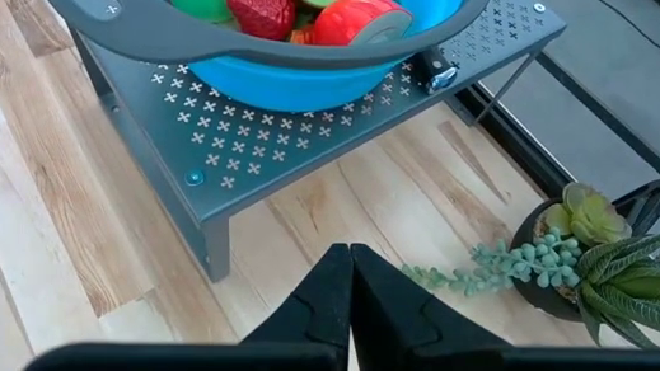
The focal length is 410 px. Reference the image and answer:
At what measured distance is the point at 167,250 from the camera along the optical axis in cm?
32.7

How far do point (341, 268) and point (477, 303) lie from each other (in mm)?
308

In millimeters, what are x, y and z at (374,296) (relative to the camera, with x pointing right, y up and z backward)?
(8, -21, -77)

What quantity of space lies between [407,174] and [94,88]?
0.30m

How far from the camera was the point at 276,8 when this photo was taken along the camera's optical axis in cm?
21.2

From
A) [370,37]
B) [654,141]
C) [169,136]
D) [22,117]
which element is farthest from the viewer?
[654,141]

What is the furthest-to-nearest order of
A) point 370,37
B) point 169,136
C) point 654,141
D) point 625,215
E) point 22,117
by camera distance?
point 654,141 > point 625,215 > point 22,117 > point 169,136 > point 370,37

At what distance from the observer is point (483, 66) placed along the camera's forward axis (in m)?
0.29

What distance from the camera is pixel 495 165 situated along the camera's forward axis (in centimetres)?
43.2

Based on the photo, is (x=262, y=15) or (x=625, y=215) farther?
(x=625, y=215)

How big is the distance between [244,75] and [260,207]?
0.19m

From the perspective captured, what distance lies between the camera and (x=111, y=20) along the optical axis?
0.15 meters

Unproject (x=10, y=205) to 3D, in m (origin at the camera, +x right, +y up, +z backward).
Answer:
(-0.258, -0.016, -0.319)

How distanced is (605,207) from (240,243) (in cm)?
29.4

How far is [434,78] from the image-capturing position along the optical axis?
26.1 centimetres

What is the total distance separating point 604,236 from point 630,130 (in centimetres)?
182.1

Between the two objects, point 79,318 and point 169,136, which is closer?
point 169,136

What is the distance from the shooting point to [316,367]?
3.5 centimetres

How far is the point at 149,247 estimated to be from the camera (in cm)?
32.6

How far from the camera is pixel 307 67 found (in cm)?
16.7

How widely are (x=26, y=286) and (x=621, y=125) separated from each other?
2101 mm

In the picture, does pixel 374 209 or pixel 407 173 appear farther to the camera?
pixel 407 173

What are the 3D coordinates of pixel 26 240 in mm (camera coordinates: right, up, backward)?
(-237, -43, -308)
